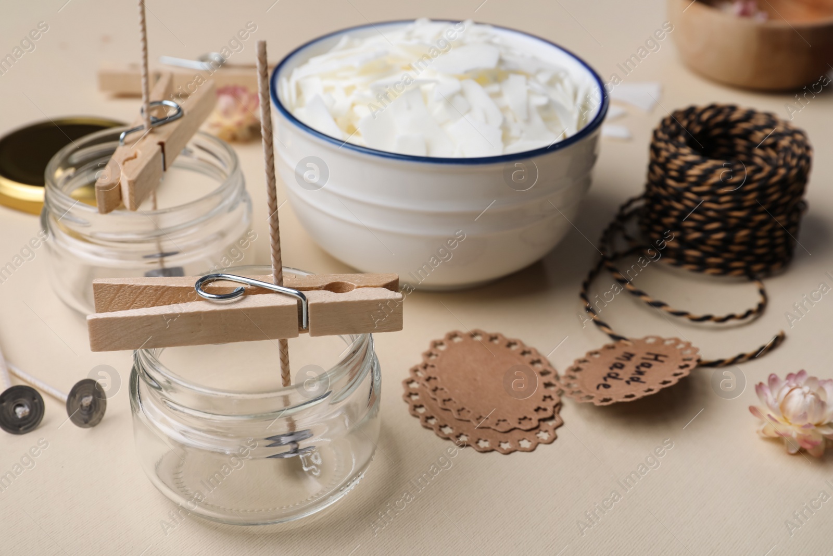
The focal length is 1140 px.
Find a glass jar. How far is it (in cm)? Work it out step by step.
Position in the image: (257, 424)
Edge pixels: (135, 434), (377, 414)
Size in the image = sqrt((377 - 135)^2 + (434 - 414)^2) = 243 px
Actual size ≈ 6.3 cm
Depth = focal length * actual size / size in the image = 1140 * 6.3 / 243 = 29.6 cm
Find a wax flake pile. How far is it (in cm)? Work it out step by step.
Position in the image: (439, 91)
Edge pixels: (279, 84), (599, 99)
Size in the image = sqrt((599 - 279)^2 + (99 - 84)^2) = 320 px
Actual size ≈ 10.2 cm
Depth = focal length * actual size / size in the image = 1140 * 10.2 / 320 = 36.3 cm
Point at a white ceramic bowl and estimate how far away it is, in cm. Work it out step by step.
Position in the image: (434, 191)
Edge pixels: (284, 181), (581, 196)
Size in the image = sqrt((581 - 284)^2 + (196 - 181)^2) = 297 px
Actual size ≈ 9.2 cm
Depth = focal length * actual size / size in the image = 1140 * 9.2 / 297 = 35.3 cm
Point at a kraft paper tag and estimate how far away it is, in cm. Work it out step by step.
Position in the image: (472, 429)
Edge pixels: (402, 397), (551, 443)
Size in the image = sqrt((551 - 402)^2 + (443 - 397)^2) = 156 px
Actual size ≈ 4.5 cm
Depth = focal length * actual size / size in the image = 1140 * 4.5 / 156 = 32.9 cm
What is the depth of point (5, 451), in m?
0.315
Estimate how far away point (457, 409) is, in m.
0.335
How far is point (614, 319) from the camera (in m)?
0.374
